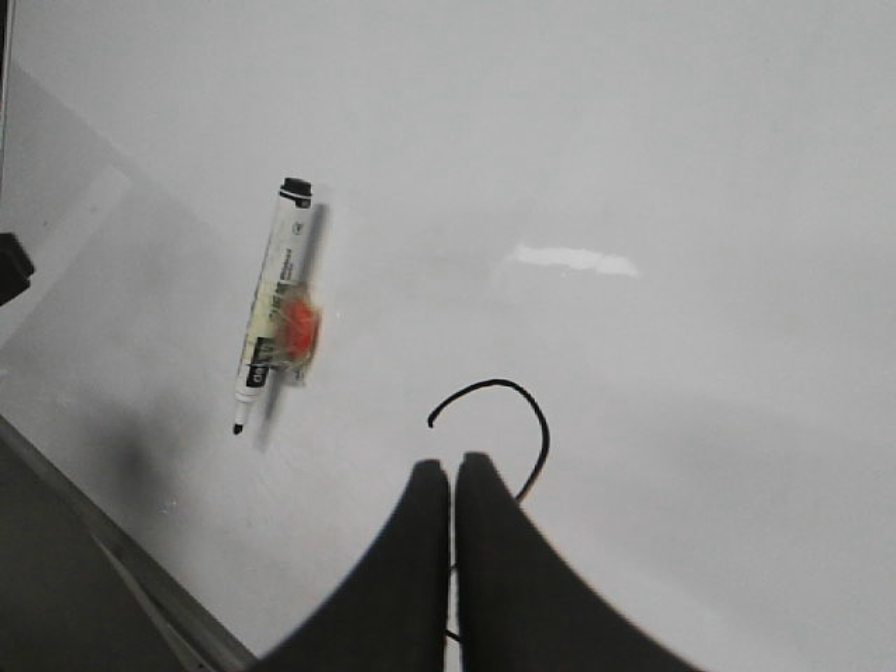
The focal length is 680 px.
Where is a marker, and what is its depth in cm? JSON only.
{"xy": [276, 307], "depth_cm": 34.7}
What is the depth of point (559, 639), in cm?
6.5
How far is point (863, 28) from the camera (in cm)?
19.0
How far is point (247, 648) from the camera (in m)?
0.395
